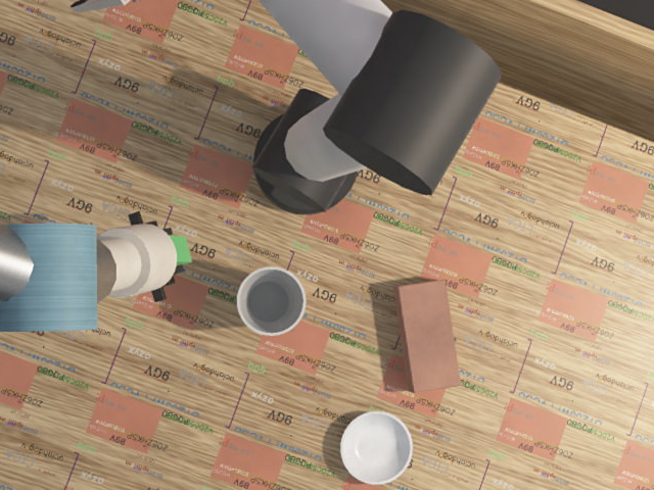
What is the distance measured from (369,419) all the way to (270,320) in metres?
0.170

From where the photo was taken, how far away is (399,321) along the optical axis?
1.516m

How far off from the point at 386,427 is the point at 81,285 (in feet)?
1.760

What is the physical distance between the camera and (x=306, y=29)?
3.206 ft

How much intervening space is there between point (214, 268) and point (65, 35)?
33.6cm

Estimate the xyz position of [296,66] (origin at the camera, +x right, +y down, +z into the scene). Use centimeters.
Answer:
(-3.7, -22.0, 153.3)

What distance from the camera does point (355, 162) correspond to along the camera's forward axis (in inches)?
43.05

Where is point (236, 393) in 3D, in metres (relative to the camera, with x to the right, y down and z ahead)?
(-0.110, 0.180, 1.505)

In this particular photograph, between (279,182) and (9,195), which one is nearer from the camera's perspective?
(279,182)

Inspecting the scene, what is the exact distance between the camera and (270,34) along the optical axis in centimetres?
153.2

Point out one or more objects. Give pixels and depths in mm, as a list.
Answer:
- block [426,336]: 1487 mm
- cup [271,301]: 1510 mm
- bowl [376,447]: 1511 mm

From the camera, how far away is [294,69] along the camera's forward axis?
1533 millimetres

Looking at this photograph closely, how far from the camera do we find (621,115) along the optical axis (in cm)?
172.7

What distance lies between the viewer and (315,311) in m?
1.518

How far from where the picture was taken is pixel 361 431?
4.954 feet

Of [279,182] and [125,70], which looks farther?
[125,70]

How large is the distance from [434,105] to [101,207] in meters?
0.702
